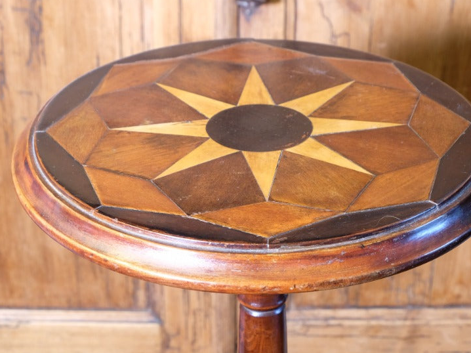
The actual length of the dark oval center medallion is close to 0.09m.
